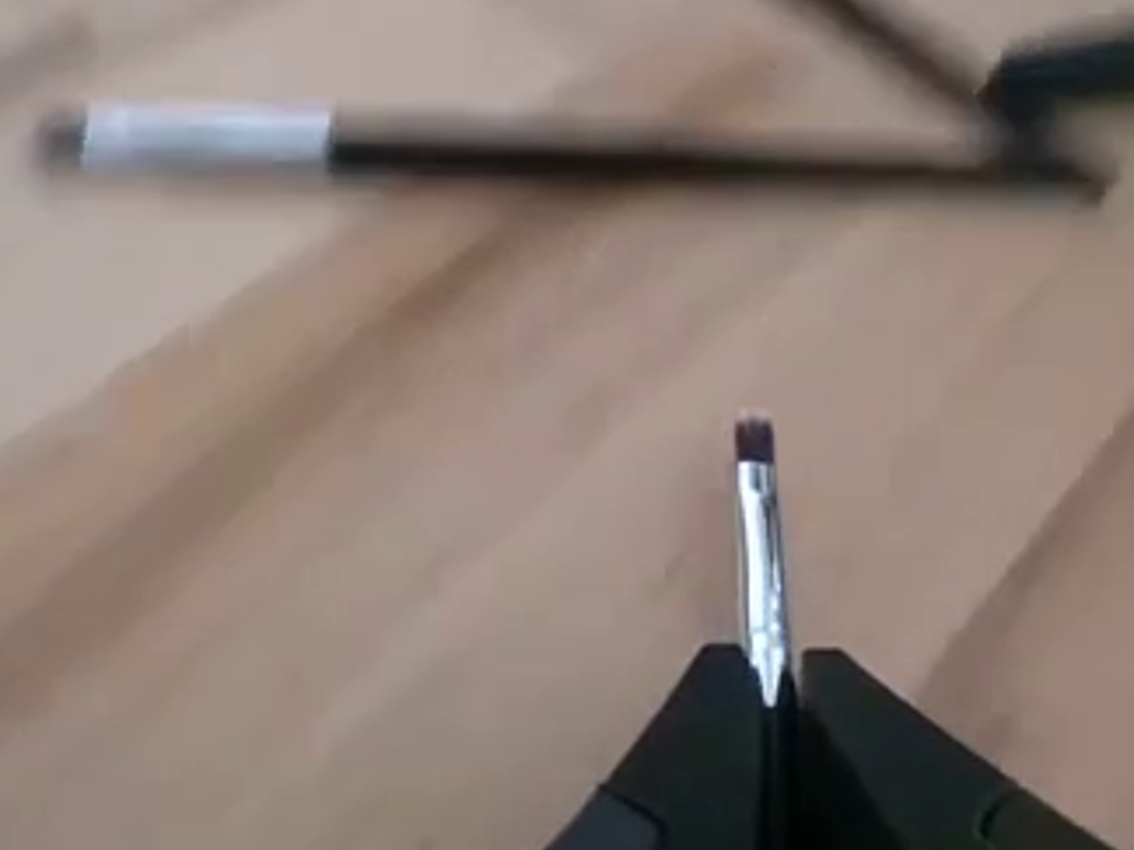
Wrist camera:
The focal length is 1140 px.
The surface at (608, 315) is 0.000 metres above the table.
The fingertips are 0.017 metres off the table.
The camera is 0.118 metres above the table.
